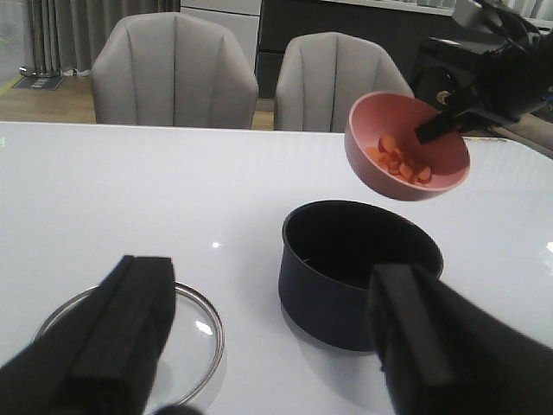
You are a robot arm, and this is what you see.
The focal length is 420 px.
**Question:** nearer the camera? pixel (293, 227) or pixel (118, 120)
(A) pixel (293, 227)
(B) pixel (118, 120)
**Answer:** (A) pixel (293, 227)

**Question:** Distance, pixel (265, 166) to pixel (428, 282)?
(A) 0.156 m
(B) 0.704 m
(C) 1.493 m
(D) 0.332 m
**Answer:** (B) 0.704 m

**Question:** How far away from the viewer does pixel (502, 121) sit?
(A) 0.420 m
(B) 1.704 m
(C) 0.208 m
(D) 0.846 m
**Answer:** (A) 0.420 m

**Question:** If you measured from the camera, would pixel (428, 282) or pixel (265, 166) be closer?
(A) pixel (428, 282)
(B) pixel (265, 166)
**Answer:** (A) pixel (428, 282)

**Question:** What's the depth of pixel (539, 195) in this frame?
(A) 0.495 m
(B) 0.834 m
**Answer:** (B) 0.834 m

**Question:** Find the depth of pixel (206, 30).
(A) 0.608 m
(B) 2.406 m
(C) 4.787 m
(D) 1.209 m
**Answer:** (D) 1.209 m

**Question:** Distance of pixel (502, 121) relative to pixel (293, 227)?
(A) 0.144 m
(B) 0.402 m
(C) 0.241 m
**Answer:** (C) 0.241 m

